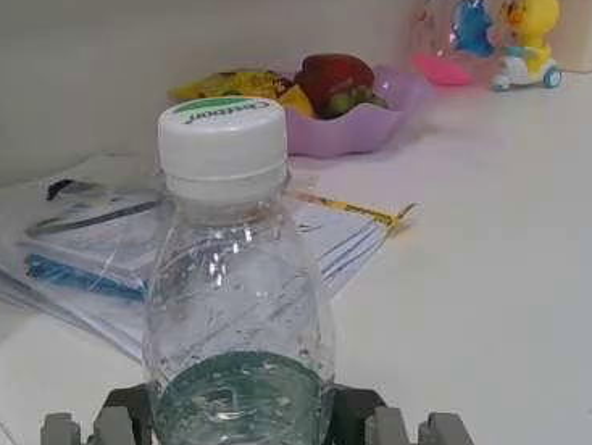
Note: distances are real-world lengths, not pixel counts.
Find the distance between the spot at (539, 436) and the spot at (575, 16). About 0.768 m
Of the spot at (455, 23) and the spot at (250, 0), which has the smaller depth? The spot at (250, 0)
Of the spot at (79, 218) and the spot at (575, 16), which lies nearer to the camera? The spot at (79, 218)
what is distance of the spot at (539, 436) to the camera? About 0.308 m
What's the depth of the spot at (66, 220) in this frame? About 0.419 m
